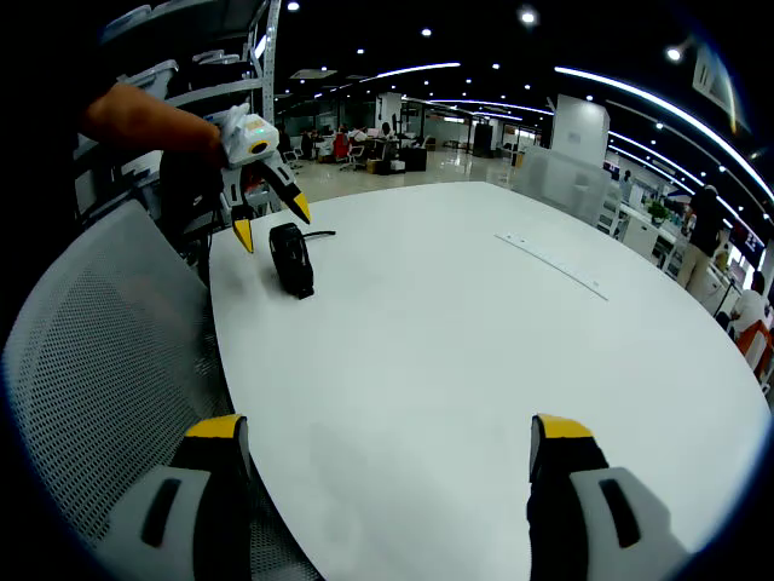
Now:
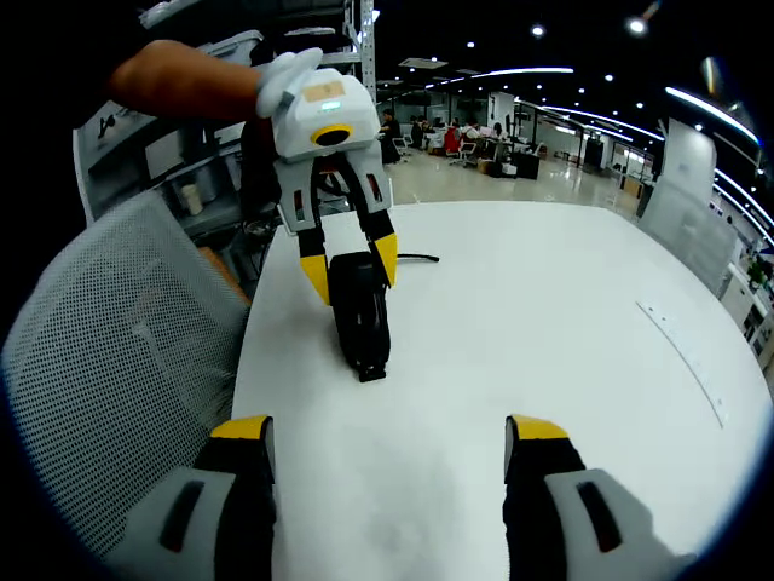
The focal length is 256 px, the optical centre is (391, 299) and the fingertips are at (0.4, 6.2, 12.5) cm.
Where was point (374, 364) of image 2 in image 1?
[305, 288]
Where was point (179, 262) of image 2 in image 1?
[160, 256]
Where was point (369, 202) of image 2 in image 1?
[283, 181]
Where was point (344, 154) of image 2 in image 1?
[261, 161]
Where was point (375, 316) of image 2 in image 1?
[302, 256]
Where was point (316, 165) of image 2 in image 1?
[243, 170]
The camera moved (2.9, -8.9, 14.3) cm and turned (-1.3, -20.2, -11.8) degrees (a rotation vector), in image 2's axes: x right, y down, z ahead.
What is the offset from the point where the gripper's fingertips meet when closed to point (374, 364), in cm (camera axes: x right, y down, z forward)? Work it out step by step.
In image 1: (305, 288)
Lens distortion: small
With the camera's turn undone = (305, 288) rotated by (1.3, 20.2, 11.8) degrees = (402, 275)
Disparity in y = 275 − 364 = -89 px
Pixels from centre = 275 − 299 = -24 px
Depth = (focal length × move down − pixels from centre × move ahead) ÷ disparity = (256 × (-8.9) − (-24) × 14.3) ÷ (-89) = (-2278.4 − (-343.2)) ÷ (-89) = -1935.2 ÷ (-89) = 21.7 cm
Right of the camera ≈ -1.5 cm
Down from the camera ≈ 5.7 cm
From the fingertips = (right, down, depth) − fingertips = (-1.5, 5.7, 21.7) − (0.4, 6.2, 12.5) = (-1.9, -0.5, 9.2) cm
If I closed now, would that point be between the fingertips? no
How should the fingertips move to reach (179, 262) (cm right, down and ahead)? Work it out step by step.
In image 1: (160, 256)
Lens distortion: too large to triangulate
Depth by eye ≈ 19.9 cm
Right of the camera ≈ -22.2 cm
Down from the camera ≈ -3.9 cm
From the fingertips = (right, down, depth) − fingertips = (-22.2, -3.9, 19.9) − (0.4, 6.2, 12.5) = (-22.6, -10.1, 7.4) cm
If I closed now, would that point be between the fingertips? no
